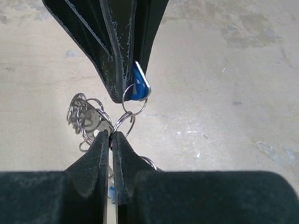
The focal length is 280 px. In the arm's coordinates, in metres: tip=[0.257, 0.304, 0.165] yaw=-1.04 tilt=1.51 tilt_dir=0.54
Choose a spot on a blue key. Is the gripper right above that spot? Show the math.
Blue key: at (140, 87)
Going straight down, the gripper lands at: (120, 208)
Offset right in the image ≈ 0.017 m
Offset up in the image ≈ 0.020 m
Image right, in the arm's axes = (cos(yaw), sin(yaw)) = (cos(-1.04), sin(-1.04)) = (0.506, -0.862)
Image up, in the arm's axes = (-sin(yaw), cos(yaw)) = (0.862, 0.506)
Move = offset right × image right + offset up × image up = 0.017 × (0.506, -0.862) + 0.020 × (0.862, 0.506) = (0.026, -0.005) m
Target = tip + move = (0.257, 0.304) + (0.026, -0.005) = (0.283, 0.299) m
Distance to move = √(0.026² + (-0.005)²) = 0.026 m
Lined up (within 0.02 m)? 0.026 ≥ 0.02, so no
